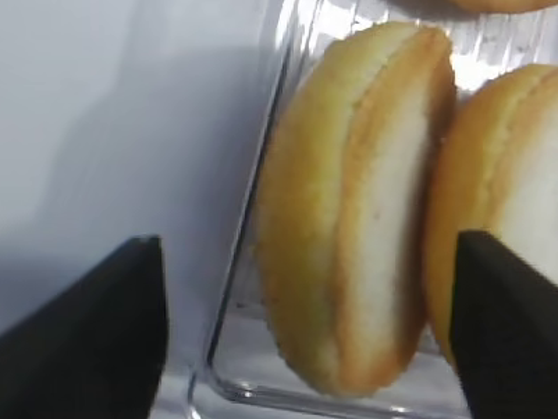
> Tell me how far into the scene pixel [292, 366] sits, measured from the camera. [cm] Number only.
15.4
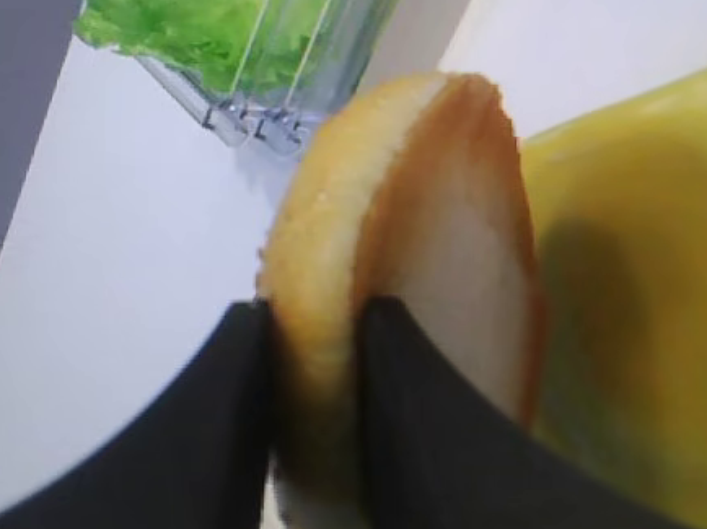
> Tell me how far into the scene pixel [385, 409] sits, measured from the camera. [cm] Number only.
9.2
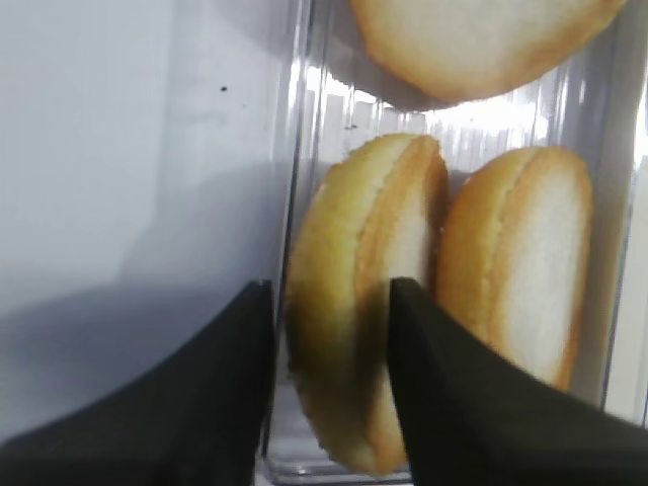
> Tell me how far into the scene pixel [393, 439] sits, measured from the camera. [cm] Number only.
12.3
